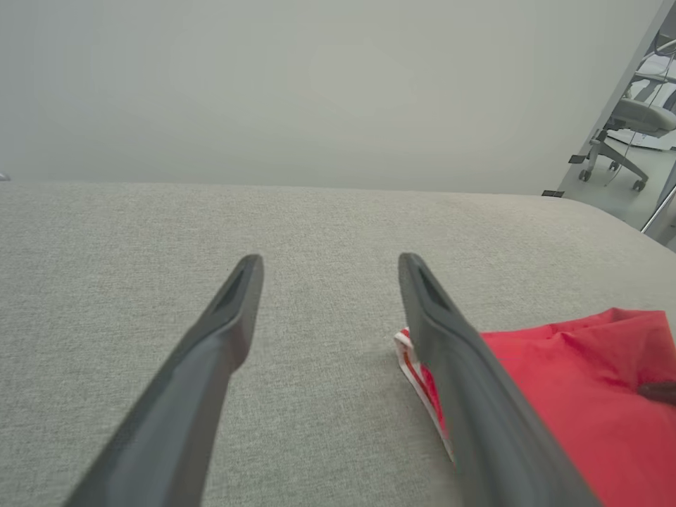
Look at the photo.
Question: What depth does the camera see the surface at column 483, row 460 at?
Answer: Seen from the camera, the surface at column 483, row 460 lies at a depth of 0.060 m.

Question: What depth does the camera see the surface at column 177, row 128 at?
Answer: Seen from the camera, the surface at column 177, row 128 lies at a depth of 0.583 m.

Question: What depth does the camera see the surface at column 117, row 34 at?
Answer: Seen from the camera, the surface at column 117, row 34 lies at a depth of 0.480 m.

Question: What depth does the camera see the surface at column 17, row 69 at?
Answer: Seen from the camera, the surface at column 17, row 69 lies at a depth of 0.474 m.

